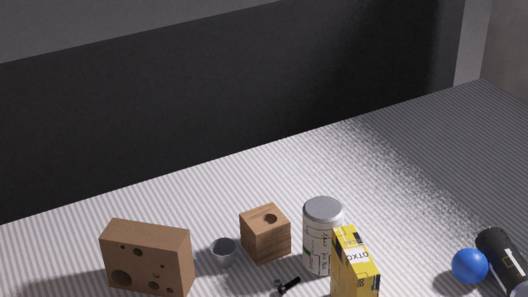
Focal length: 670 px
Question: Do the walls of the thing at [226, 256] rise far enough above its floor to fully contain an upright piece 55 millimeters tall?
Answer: No

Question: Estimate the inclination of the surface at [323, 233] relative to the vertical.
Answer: Around 0 degrees

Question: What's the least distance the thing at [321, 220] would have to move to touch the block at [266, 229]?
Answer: Around 24 millimeters

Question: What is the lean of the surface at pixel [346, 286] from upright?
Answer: Around 0 degrees

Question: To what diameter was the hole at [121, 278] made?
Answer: Around 37 millimeters

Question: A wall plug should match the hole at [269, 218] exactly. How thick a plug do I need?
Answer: Around 27 millimeters

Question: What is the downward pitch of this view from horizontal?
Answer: Around 35 degrees

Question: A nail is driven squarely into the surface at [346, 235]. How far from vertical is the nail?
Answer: Around 0 degrees

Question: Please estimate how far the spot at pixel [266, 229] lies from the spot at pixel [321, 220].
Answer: Around 106 millimeters

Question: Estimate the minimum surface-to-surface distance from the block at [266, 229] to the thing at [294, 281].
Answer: Around 61 millimeters

